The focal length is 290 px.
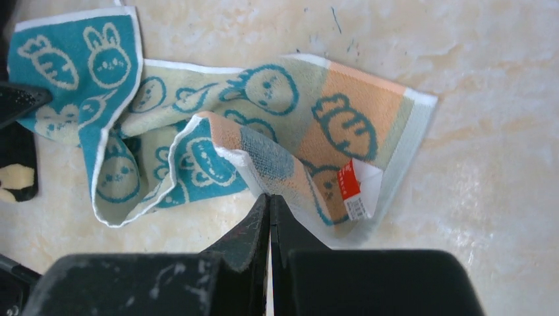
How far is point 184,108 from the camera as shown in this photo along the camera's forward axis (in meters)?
0.256

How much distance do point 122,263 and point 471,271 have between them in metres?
0.234

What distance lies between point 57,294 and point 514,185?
24.0cm

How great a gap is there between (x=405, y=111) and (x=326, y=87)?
63mm

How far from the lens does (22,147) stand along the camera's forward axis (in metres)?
0.379

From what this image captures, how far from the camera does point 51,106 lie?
0.956ft

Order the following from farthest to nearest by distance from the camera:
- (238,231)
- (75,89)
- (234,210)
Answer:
1. (75,89)
2. (234,210)
3. (238,231)

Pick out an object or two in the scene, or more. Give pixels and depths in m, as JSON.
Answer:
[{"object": "red tag", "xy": [349, 182], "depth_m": 0.219}]

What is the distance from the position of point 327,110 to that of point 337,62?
1.57 inches

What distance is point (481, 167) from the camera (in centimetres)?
19.5

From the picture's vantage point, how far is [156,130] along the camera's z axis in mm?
287

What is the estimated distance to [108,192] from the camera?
258mm

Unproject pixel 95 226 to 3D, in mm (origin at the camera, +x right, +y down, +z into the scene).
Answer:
(-225, 81, 343)

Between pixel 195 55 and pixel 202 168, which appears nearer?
pixel 202 168

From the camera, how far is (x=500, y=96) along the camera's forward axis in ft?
0.625

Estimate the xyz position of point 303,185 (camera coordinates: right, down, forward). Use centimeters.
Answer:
(1.7, 1.8, 20.0)

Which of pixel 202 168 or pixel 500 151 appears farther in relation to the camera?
pixel 202 168

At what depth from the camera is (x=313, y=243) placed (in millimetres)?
84
